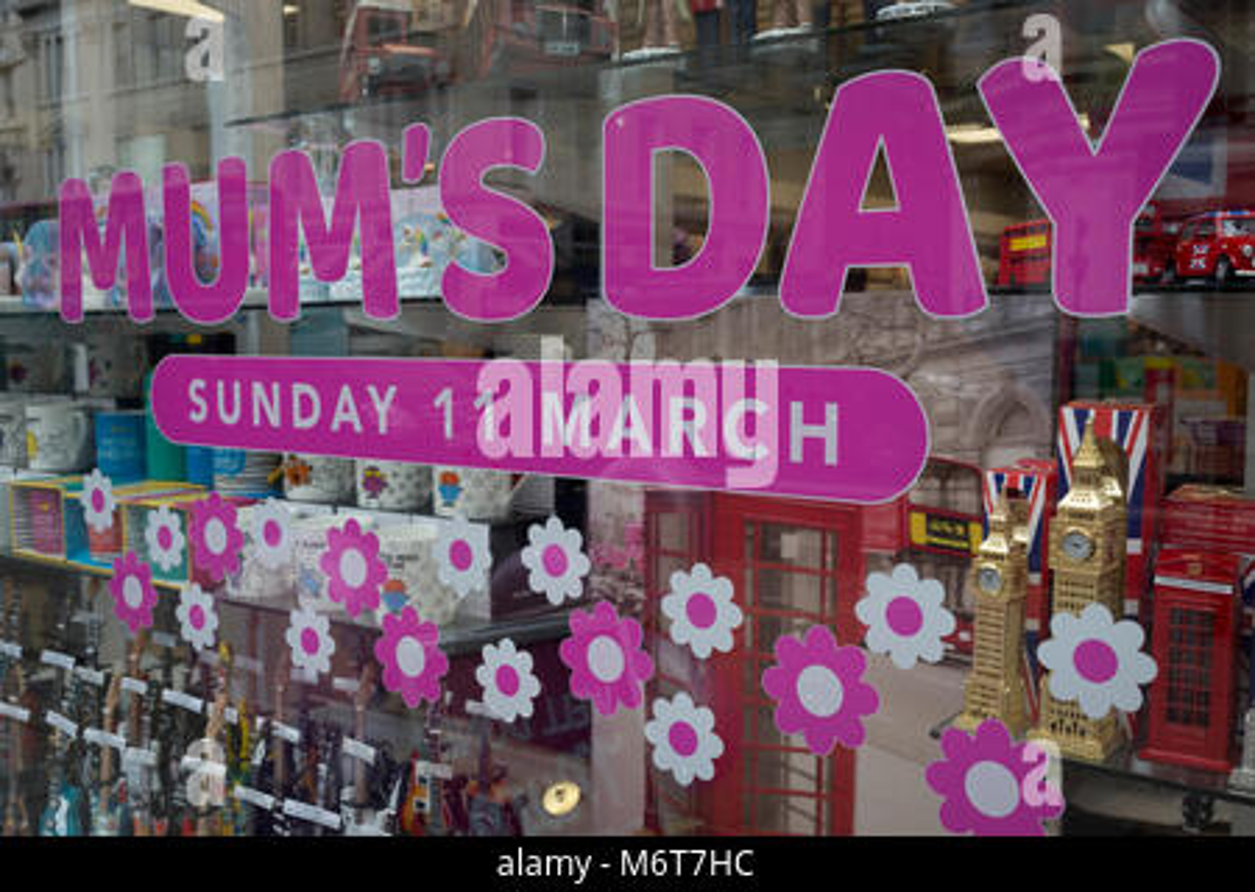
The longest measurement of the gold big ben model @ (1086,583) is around 18 cm.
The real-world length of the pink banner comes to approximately 49 cm.
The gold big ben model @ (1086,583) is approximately 4 cm in width.
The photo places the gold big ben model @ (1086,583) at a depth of 96 cm.
